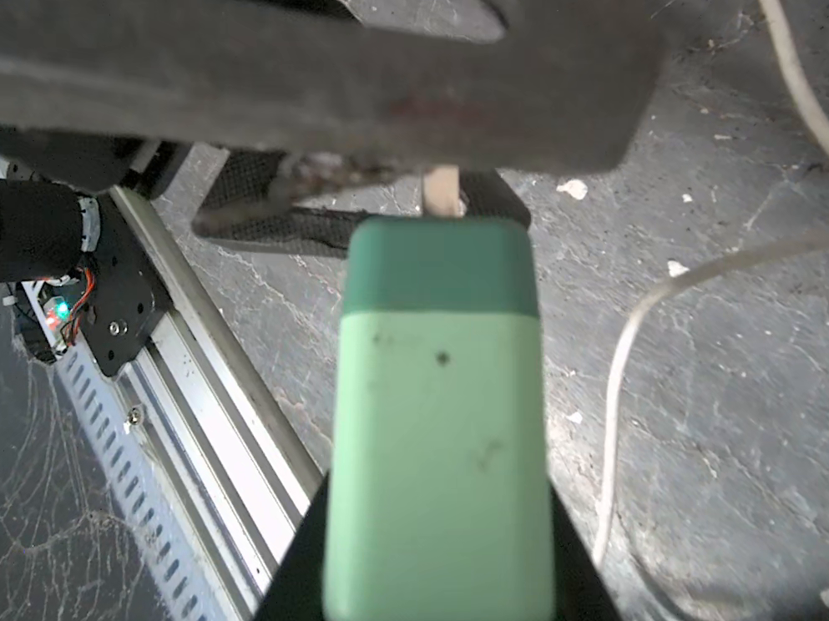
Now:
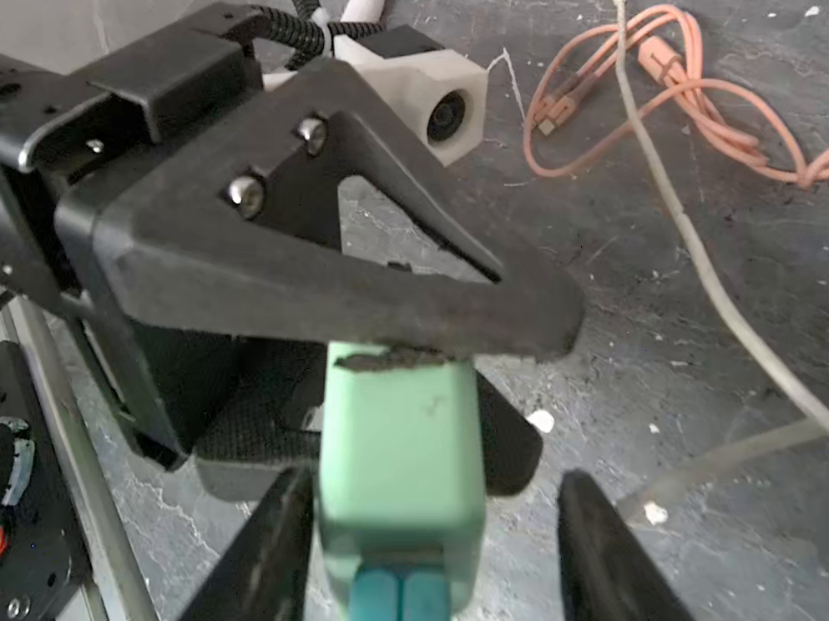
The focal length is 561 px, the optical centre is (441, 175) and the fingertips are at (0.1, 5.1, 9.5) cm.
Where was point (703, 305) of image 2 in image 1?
[765, 77]
